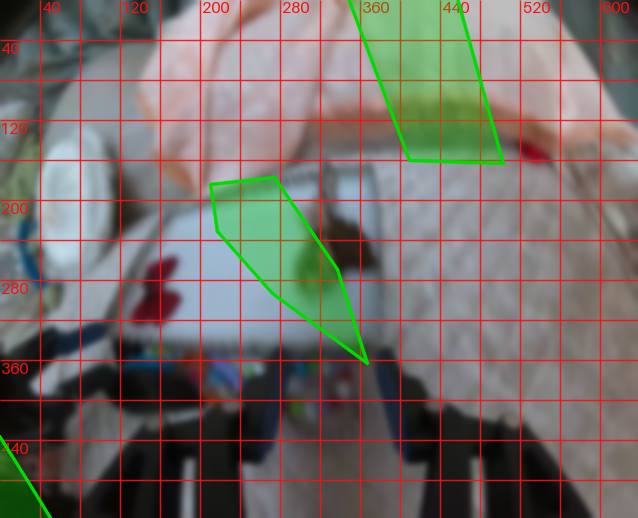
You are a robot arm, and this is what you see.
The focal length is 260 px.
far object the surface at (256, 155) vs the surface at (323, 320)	the surface at (256, 155)
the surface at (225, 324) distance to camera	231 millimeters
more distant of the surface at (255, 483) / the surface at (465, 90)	the surface at (465, 90)
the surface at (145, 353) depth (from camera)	211 millimeters
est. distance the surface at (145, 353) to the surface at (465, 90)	509 millimeters
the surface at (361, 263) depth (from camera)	219 millimeters
